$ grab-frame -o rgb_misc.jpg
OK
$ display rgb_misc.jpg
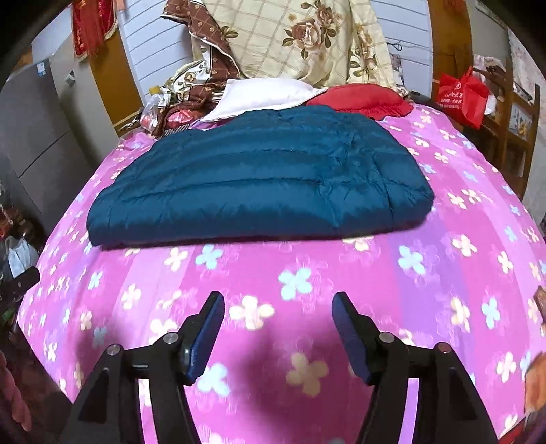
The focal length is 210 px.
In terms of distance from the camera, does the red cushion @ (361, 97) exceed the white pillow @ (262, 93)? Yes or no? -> no
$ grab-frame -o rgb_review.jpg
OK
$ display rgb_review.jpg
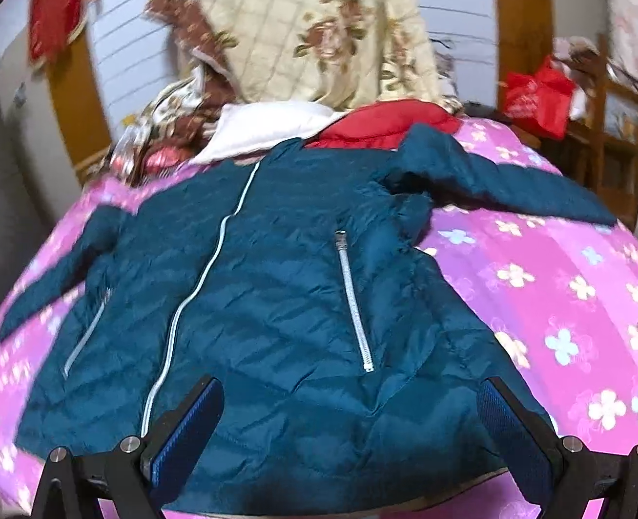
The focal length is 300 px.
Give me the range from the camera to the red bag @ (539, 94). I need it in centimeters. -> Around 77.3 cm.
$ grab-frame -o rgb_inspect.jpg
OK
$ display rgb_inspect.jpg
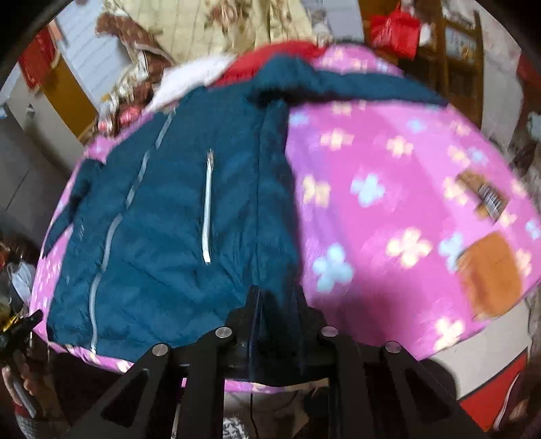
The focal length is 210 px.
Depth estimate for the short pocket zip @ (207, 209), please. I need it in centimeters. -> About 24.7 cm from the camera.
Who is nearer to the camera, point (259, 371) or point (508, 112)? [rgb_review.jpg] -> Point (259, 371), it seems.
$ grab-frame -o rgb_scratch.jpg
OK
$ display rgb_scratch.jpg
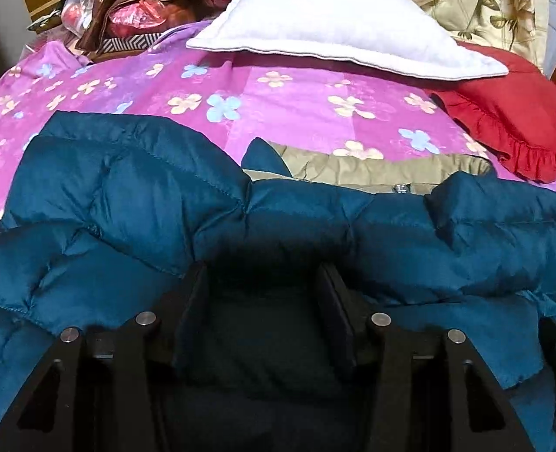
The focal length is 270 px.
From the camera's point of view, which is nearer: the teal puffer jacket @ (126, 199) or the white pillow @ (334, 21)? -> The closer one is the teal puffer jacket.
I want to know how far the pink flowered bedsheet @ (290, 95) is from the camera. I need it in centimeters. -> That's 26.0 cm.
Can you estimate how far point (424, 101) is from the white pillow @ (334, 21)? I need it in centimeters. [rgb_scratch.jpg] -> It comes to 15.2 cm.
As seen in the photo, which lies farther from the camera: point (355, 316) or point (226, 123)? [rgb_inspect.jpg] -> It's point (226, 123).
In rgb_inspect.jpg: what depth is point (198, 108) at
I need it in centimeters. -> 43.8 cm, roughly.
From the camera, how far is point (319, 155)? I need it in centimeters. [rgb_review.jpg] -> Roughly 59.2 cm.
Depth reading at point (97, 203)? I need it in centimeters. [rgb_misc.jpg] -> Looks like 27.6 cm.
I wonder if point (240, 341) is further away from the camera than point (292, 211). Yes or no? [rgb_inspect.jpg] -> no
